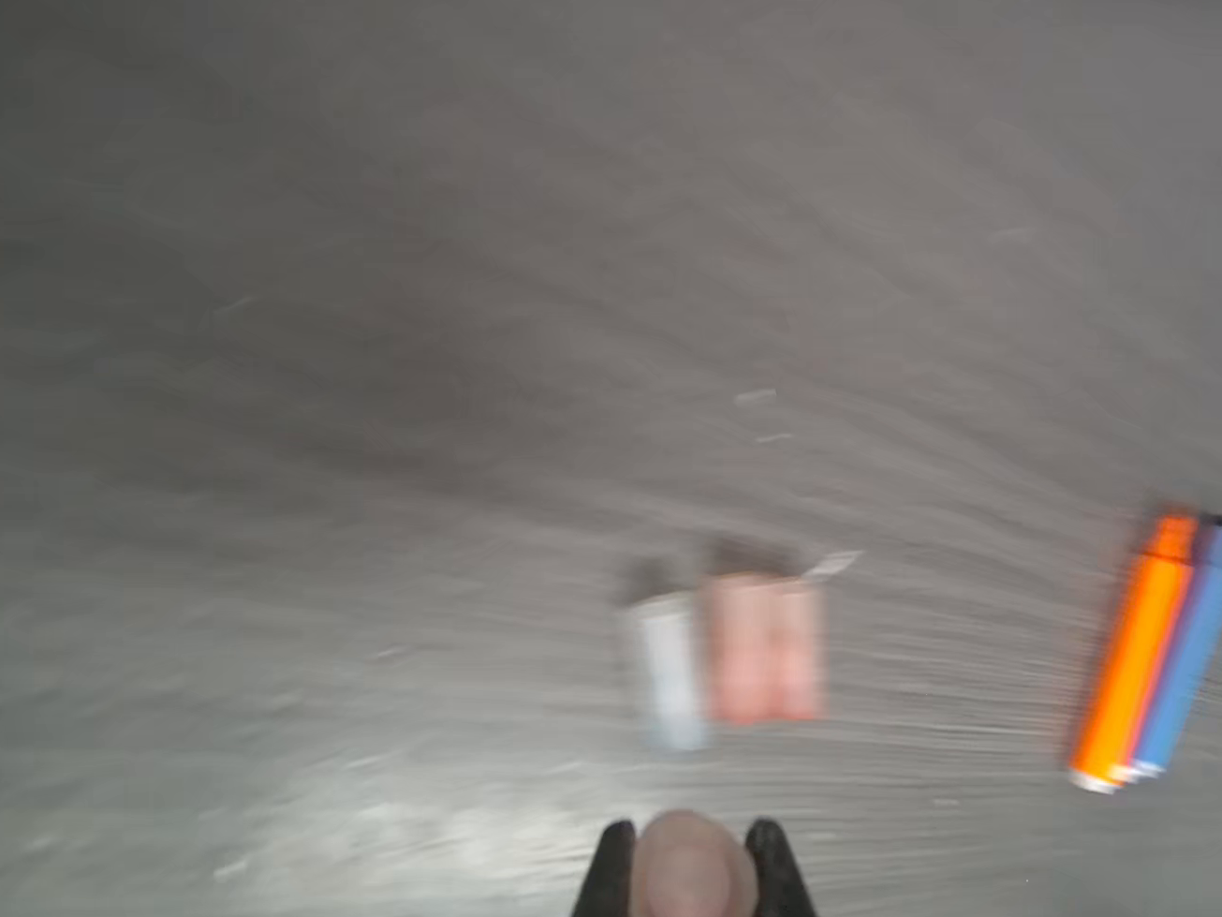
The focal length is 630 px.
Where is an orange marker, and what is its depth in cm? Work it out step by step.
Location: (1159, 574)
Endpoints: (1093, 790), (1179, 514)
Size in pixels = √((1179 - 1093)² + (790 - 514)²) = 289 px
Physical size ≈ 11.9 cm
Depth = focal length × physical size / size in pixels = 630 × 11.9 / 289 = 25.9 cm
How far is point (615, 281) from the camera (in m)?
0.150
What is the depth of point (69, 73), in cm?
10.2
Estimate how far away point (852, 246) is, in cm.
18.1
